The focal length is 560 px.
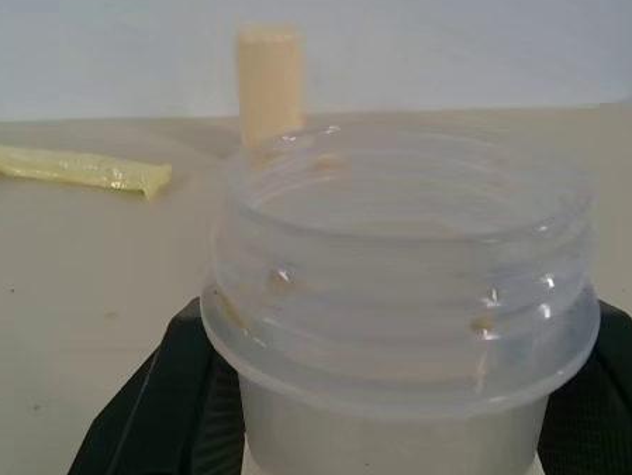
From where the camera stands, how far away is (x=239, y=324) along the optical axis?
6.9 cm

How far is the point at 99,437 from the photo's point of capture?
61 mm

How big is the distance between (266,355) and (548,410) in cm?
4.2

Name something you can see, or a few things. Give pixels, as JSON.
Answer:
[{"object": "cup", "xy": [400, 305]}]

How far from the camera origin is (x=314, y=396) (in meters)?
0.064

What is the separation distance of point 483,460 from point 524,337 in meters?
0.017

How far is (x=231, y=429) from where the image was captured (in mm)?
70

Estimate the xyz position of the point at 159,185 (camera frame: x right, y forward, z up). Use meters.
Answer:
(-0.126, 0.450, 0.042)

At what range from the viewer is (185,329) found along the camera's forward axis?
7.2 cm

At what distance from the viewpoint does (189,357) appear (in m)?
0.067

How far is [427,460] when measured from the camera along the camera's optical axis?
6.8 cm

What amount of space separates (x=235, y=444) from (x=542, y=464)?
0.044m

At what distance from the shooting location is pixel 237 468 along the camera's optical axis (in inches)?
2.88

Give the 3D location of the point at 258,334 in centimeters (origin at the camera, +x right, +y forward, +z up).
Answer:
(-0.7, 6.8, -1.2)

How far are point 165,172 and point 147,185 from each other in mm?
25
